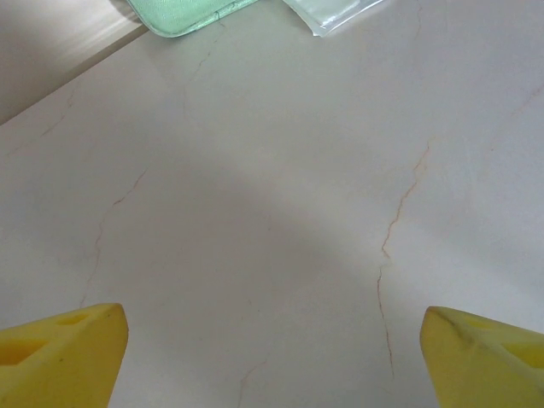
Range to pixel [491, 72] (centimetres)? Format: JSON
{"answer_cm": 29.6}
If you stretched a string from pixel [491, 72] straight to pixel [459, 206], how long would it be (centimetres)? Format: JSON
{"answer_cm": 13.8}
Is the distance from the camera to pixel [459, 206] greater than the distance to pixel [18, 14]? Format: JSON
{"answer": false}
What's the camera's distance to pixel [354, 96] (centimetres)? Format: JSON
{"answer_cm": 32.1}
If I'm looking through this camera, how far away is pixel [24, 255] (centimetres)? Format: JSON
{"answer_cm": 33.6}
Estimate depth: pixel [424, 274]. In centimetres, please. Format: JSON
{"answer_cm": 23.8}
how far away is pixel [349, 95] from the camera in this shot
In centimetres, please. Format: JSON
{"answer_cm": 32.3}
